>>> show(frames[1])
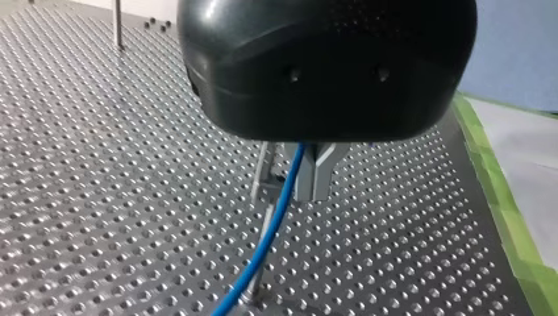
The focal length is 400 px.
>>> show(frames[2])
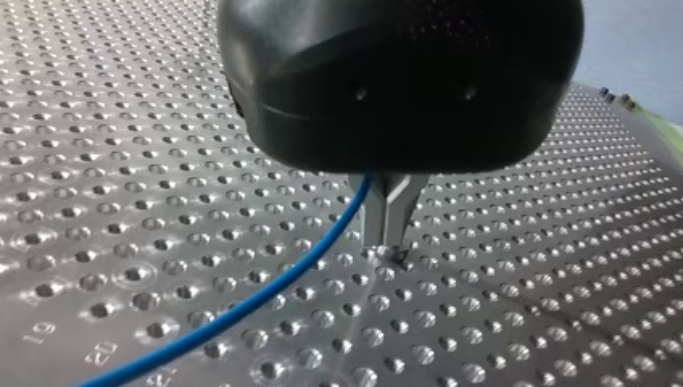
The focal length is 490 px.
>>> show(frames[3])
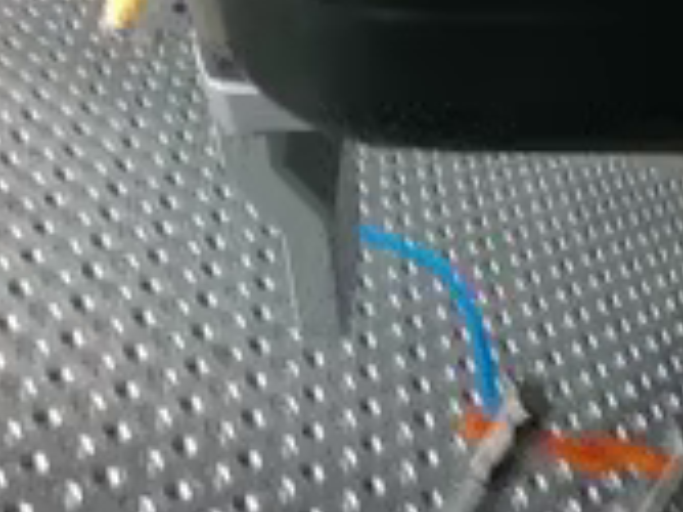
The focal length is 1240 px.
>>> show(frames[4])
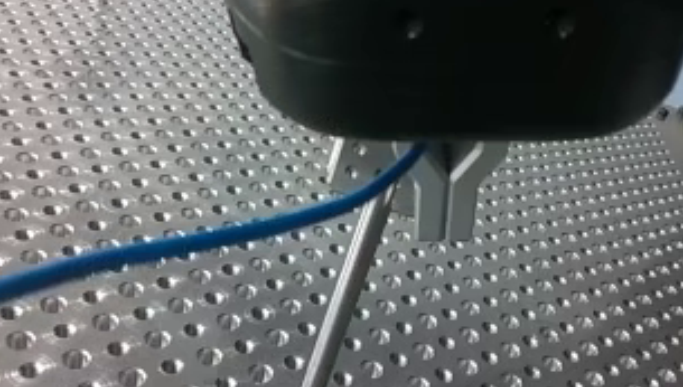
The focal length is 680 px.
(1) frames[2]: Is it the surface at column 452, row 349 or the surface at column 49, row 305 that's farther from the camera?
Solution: the surface at column 452, row 349
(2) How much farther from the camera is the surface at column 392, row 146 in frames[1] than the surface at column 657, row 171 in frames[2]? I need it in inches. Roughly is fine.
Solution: 4 in
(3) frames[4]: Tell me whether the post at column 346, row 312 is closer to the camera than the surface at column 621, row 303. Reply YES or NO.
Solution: YES
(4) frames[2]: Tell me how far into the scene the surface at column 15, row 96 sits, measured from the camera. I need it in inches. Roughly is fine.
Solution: 10 in
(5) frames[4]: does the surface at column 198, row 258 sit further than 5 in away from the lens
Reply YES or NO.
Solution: YES
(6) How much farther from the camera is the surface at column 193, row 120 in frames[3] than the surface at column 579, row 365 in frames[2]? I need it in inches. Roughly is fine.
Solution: 14 in
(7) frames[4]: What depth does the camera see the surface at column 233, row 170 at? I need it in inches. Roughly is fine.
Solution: 15 in
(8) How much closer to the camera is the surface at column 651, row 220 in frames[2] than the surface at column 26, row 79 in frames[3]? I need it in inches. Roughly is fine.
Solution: 8 in
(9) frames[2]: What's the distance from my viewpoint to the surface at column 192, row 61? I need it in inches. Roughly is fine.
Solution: 15 in
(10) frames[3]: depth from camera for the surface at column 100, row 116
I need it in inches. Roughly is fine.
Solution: 21 in
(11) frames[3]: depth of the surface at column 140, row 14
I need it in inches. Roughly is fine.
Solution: 13 in
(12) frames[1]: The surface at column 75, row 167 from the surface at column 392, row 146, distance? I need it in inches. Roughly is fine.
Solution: 15 in
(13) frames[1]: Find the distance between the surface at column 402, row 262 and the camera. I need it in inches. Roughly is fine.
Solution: 15 in
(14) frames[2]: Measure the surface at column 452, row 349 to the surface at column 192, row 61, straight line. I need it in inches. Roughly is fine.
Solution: 11 in
